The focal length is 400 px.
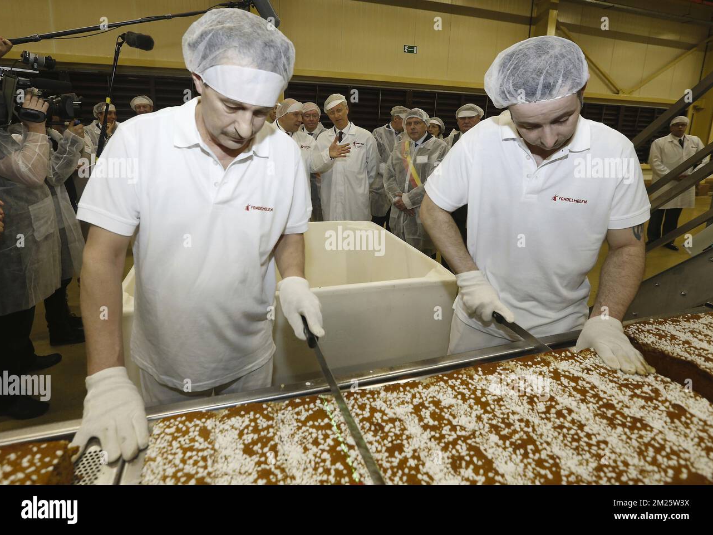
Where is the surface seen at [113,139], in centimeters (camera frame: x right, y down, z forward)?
(-61, -32, 100)

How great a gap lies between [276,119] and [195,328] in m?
3.68

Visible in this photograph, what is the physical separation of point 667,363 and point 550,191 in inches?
23.2

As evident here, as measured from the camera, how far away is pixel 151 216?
103 centimetres

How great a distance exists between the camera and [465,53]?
284 inches

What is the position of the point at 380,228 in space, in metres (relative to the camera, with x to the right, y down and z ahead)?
(0.16, -0.26, 2.72)

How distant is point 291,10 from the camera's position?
6.09 metres

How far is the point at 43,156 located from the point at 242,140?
1687mm

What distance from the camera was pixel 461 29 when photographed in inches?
279

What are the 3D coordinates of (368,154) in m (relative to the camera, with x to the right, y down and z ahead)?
(0.14, -1.28, 4.56)

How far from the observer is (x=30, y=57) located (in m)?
2.14

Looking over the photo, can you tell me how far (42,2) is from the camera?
501cm

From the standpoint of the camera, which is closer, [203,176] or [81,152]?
[203,176]

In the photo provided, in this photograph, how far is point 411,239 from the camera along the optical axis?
165 inches

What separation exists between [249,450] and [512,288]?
3.36 ft

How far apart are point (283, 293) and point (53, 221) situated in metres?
2.09

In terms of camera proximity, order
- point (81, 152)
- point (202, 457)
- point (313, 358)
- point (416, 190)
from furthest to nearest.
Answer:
1. point (416, 190)
2. point (81, 152)
3. point (313, 358)
4. point (202, 457)

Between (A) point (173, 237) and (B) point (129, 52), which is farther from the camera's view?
(B) point (129, 52)

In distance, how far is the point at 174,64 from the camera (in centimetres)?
562

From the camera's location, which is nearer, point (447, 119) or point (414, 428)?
point (414, 428)

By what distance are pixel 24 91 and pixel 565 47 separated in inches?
95.6

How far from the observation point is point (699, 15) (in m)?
8.58

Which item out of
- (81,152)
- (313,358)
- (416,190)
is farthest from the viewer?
(416,190)
